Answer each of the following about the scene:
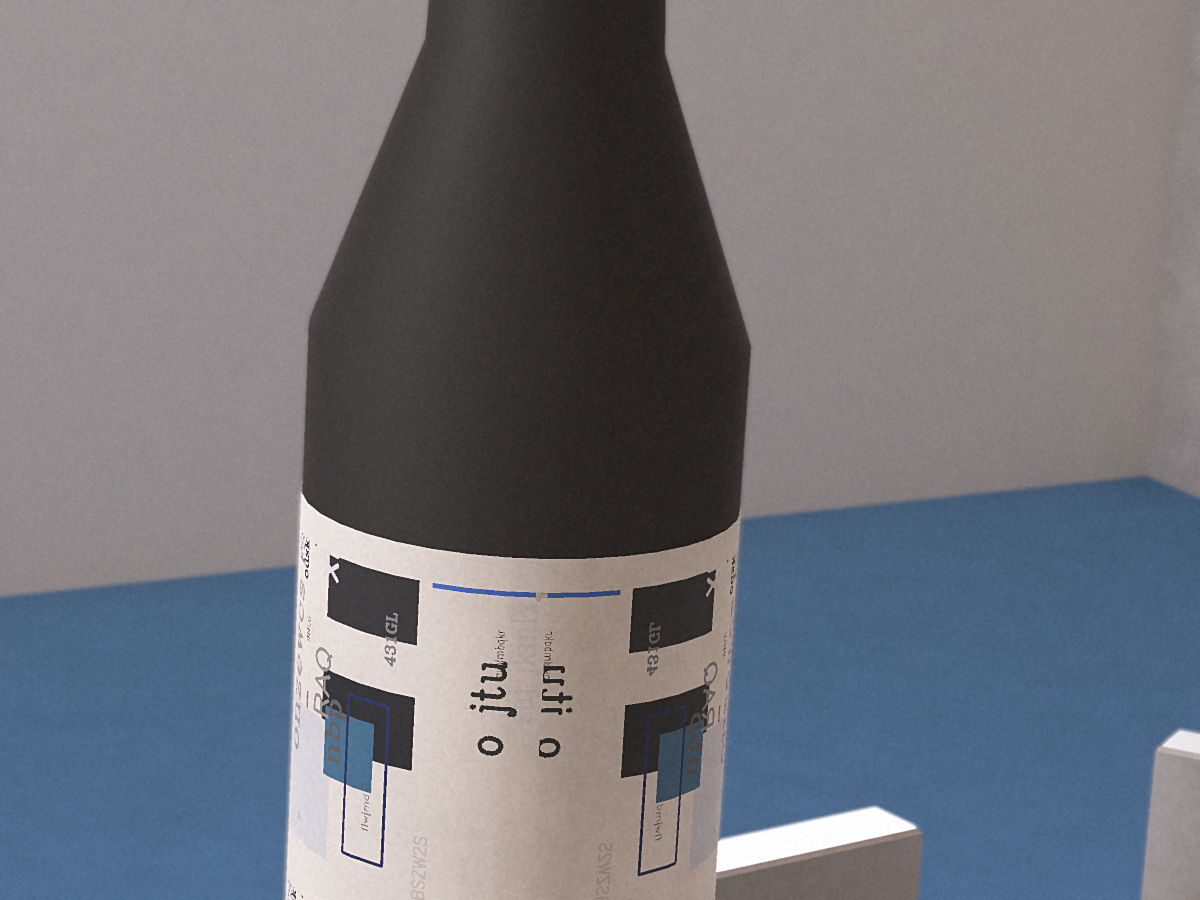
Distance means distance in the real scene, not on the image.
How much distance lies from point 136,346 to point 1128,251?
133.2 cm

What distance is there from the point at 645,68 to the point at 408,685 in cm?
8.7

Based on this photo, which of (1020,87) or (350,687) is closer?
(350,687)

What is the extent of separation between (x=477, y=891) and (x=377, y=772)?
0.068 ft

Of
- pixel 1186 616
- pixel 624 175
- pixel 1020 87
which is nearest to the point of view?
pixel 624 175

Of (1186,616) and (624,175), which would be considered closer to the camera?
(624,175)

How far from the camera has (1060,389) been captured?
492.6 centimetres

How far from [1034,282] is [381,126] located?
0.94 m

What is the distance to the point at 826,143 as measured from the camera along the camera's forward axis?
4658 mm

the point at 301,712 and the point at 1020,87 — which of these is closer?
the point at 301,712

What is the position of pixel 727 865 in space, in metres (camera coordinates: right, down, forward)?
(0.024, 0.077, 0.734)

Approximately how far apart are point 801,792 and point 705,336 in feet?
10.86

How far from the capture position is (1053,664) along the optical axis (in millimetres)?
4244

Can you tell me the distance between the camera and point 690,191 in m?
0.52

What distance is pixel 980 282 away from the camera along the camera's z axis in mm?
4822

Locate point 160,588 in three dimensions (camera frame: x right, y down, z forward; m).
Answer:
(-0.479, 0.151, 4.328)

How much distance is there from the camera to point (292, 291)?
14.279 ft

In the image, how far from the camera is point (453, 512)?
514 mm

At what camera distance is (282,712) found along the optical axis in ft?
12.96

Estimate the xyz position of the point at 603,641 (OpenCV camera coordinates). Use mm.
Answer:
(0, 25, 519)

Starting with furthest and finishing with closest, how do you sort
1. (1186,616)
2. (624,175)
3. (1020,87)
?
1. (1020,87)
2. (1186,616)
3. (624,175)

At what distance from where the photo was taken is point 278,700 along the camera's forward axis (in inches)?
156.87

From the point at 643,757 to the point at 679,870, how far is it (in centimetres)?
2.0
